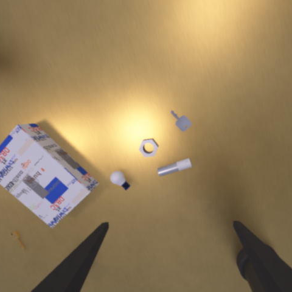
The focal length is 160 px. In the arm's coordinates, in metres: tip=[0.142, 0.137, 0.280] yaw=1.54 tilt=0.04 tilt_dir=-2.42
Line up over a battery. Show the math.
Battery: at (174, 167)
Where the gripper would land: (172, 161)
Error right in the image ≈ 0.004 m
Error up in the image ≈ -0.005 m
Image right, in the arm's axes = (cos(yaw), sin(yaw)) = (cos(1.54), sin(1.54)) = (0.031, 1.000)
Image up, in the arm's axes = (-sin(yaw), cos(yaw)) = (-1.000, 0.031)
Move = error right × image right + error up × image up = 0.004 × (0.031, 1.000) + (-0.005) × (-1.000, 0.031) = (0.005, 0.004) m
Target = tip + move = (0.142, 0.137) + (0.005, 0.004) = (0.147, 0.141) m
Distance to move = √(0.005² + 0.004²) = 0.006 m
Lined up to begin with (within 0.02 m)? 0.006 < 0.02, so yes
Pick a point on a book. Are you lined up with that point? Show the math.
Book: at (39, 173)
Where the gripper would land: (172, 161)
Error right in the image ≈ -0.243 m
Error up in the image ≈ -0.008 m
Image right, in the arm's axes = (cos(yaw), sin(yaw)) = (cos(1.54), sin(1.54)) = (0.031, 1.000)
Image up, in the arm's axes = (-sin(yaw), cos(yaw)) = (-1.000, 0.031)
Move = error right × image right + error up × image up = -0.243 × (0.031, 1.000) + (-0.008) × (-1.000, 0.031) = (0.000, -0.243) m
Target = tip + move = (0.142, 0.137) + (0.000, -0.243) = (0.142, -0.106) m
Distance to move = √(0.000² + (-0.243)²) = 0.243 m
Lined up (within 0.02 m)? 0.243 ≥ 0.02, so no
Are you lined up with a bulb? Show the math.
Bulb: at (119, 179)
Where the gripper would land: (172, 161)
Error right in the image ≈ -0.100 m
Error up in the image ≈ -0.027 m
Image right, in the arm's axes = (cos(yaw), sin(yaw)) = (cos(1.54), sin(1.54)) = (0.031, 1.000)
Image up, in the arm's axes = (-sin(yaw), cos(yaw)) = (-1.000, 0.031)
Move = error right × image right + error up × image up = -0.100 × (0.031, 1.000) + (-0.027) × (-1.000, 0.031) = (0.024, -0.101) m
Target = tip + move = (0.142, 0.137) + (0.024, -0.101) = (0.166, 0.036) m
Distance to move = √(0.024² + (-0.101)²) = 0.104 m
Lined up (within 0.02 m)? 0.104 ≥ 0.02, so no
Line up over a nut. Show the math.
Nut: at (146, 152)
Where the gripper would land: (172, 161)
Error right in the image ≈ -0.049 m
Error up in the image ≈ 0.024 m
Image right, in the arm's axes = (cos(yaw), sin(yaw)) = (cos(1.54), sin(1.54)) = (0.031, 1.000)
Image up, in the arm's axes = (-sin(yaw), cos(yaw)) = (-1.000, 0.031)
Move = error right × image right + error up × image up = -0.049 × (0.031, 1.000) + 0.024 × (-1.000, 0.031) = (-0.026, -0.048) m
Target = tip + move = (0.142, 0.137) + (-0.026, -0.048) = (0.116, 0.089) m
Distance to move = √((-0.026)² + (-0.048)²) = 0.055 m
Lined up to begin with (within 0.02 m)? 0.055 ≥ 0.02, so no
